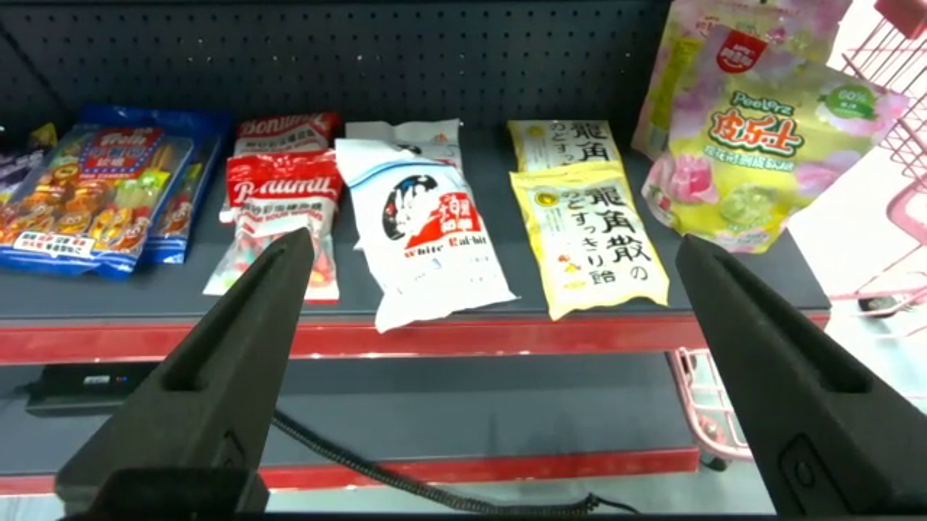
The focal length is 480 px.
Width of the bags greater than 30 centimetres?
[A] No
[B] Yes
[A] No
